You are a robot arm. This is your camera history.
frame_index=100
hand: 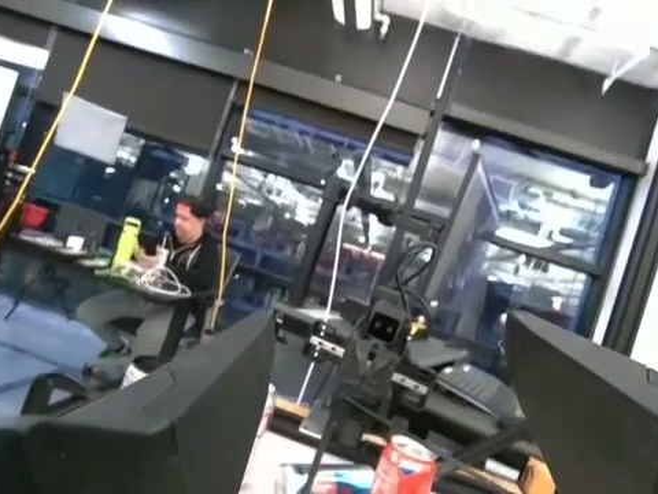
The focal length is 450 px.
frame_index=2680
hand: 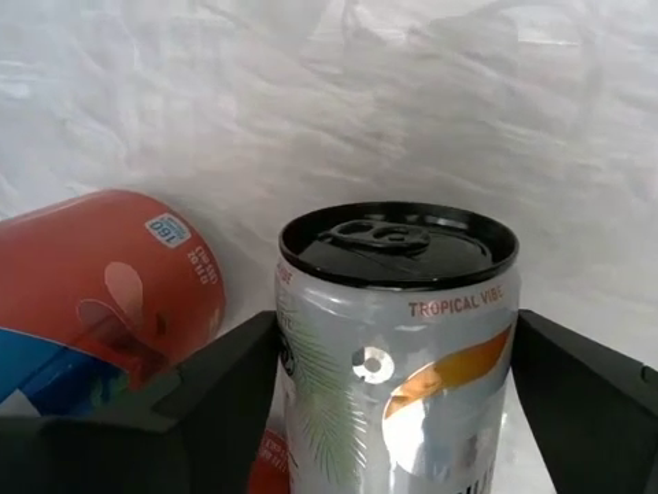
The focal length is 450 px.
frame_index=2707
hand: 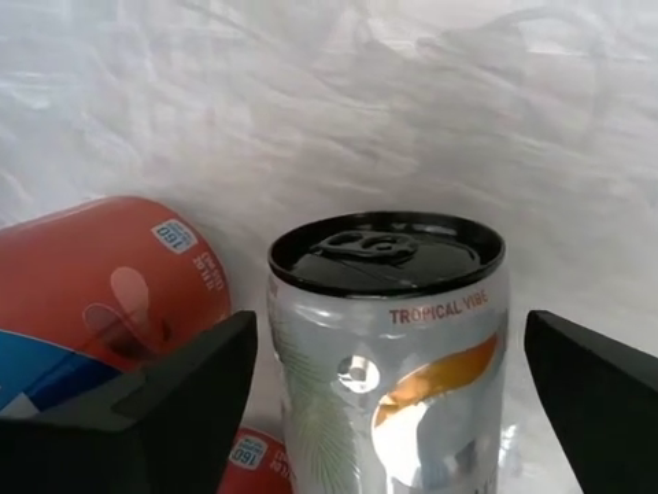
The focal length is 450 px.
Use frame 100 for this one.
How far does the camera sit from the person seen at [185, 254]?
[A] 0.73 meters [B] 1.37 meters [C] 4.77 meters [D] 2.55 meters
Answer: [D]
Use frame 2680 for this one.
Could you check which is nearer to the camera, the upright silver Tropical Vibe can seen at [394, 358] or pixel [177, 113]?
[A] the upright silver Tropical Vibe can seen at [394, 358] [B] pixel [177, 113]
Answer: [A]
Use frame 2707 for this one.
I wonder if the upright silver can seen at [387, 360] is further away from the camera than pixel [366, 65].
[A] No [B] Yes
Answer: [A]
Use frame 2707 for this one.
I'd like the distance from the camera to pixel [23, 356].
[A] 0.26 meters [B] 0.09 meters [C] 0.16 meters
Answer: [B]
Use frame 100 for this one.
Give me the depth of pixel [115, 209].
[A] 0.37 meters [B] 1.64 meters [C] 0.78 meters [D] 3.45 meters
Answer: [D]
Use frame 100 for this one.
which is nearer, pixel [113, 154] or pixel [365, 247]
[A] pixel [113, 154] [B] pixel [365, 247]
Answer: [B]
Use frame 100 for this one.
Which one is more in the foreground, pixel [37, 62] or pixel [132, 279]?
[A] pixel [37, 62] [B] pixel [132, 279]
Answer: [B]
